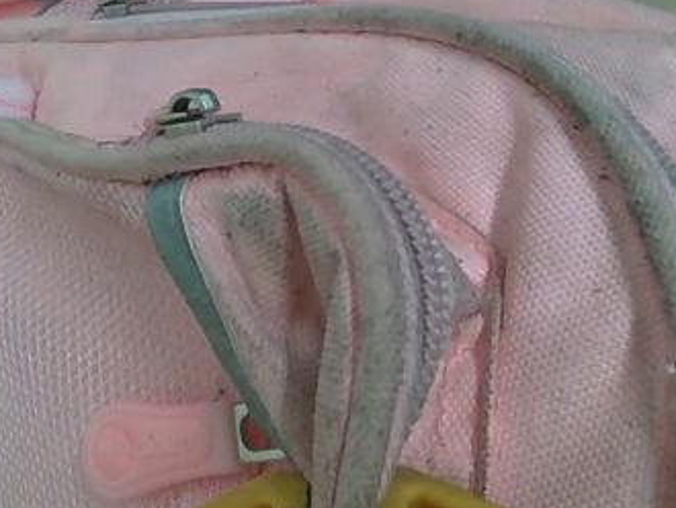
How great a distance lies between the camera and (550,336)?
0.105 metres

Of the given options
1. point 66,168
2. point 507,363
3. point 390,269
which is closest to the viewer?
point 390,269

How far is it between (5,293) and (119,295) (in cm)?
2.7

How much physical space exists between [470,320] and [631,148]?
0.031m

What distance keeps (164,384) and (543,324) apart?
0.202 ft

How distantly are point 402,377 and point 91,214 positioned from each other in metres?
0.073

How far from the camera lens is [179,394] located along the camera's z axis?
0.129 metres

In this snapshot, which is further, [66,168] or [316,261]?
[66,168]

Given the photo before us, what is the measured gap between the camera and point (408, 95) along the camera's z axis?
13.5cm

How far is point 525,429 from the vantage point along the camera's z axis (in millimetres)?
103

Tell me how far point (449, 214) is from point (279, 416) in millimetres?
40

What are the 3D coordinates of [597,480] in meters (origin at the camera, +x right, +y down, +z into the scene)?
(0.031, 0.027, 0.097)

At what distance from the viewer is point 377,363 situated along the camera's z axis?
82mm

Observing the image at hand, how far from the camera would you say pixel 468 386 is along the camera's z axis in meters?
0.108

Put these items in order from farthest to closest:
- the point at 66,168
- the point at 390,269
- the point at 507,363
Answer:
the point at 66,168, the point at 507,363, the point at 390,269

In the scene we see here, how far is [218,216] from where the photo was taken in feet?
0.359

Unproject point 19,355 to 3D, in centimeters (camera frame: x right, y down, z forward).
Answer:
(-5.7, 1.8, 14.2)

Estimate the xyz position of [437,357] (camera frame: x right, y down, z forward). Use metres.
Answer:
(0.011, 0.011, 0.088)

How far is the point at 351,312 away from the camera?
0.284 feet

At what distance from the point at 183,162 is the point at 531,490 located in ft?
0.211

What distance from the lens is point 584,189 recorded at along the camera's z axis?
0.108m

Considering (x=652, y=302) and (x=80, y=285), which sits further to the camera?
(x=80, y=285)

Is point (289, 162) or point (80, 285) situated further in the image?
point (80, 285)
